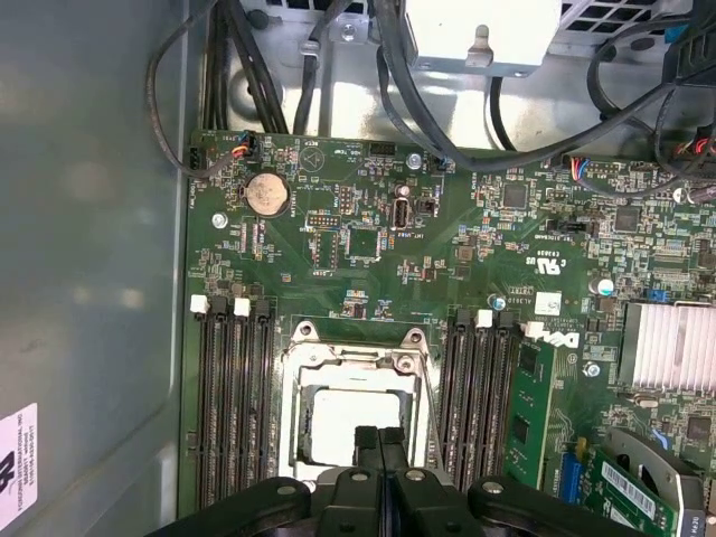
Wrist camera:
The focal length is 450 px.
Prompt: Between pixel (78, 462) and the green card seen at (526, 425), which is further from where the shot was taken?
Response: The green card seen at (526, 425).

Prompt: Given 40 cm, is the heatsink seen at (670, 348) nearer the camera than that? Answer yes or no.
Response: Yes.

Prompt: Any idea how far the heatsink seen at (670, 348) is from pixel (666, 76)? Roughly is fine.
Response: 13 cm.

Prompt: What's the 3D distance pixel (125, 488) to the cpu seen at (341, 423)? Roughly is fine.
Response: 10 cm.

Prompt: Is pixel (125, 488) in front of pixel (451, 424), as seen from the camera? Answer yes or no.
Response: Yes.

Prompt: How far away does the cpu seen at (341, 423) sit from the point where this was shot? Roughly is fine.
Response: 22 cm.

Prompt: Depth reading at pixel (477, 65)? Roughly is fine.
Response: 14 cm.

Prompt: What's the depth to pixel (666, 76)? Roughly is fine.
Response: 17 cm.

